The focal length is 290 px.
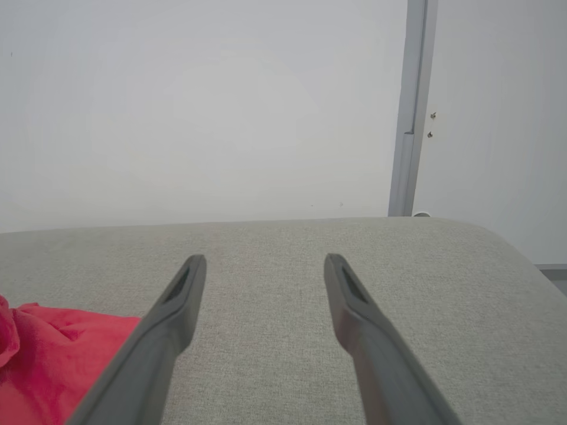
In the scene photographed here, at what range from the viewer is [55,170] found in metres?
0.645

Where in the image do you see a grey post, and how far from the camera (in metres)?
[411,118], 0.628 metres

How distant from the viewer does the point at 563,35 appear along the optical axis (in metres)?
0.563

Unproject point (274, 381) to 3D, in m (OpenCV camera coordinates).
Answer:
(-0.008, 0.140, 0.241)

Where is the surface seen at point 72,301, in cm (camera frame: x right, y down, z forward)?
(-25.6, 10.8, 32.8)

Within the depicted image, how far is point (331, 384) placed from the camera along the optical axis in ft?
0.780

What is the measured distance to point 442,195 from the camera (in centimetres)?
70.4

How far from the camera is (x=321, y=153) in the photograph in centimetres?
61.7

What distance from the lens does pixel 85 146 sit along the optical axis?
2.029 ft

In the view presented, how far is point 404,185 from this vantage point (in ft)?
2.254

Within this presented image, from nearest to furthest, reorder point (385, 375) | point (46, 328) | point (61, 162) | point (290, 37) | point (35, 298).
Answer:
point (385, 375) < point (46, 328) < point (35, 298) < point (290, 37) < point (61, 162)

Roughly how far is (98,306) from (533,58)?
84.9 centimetres

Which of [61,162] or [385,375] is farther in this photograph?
[61,162]

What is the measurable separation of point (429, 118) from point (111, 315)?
2.188 feet

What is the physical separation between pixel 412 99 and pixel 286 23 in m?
0.292

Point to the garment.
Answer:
[16, 349]

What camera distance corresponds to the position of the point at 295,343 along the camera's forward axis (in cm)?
26.9

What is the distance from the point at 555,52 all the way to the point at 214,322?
78.1 cm
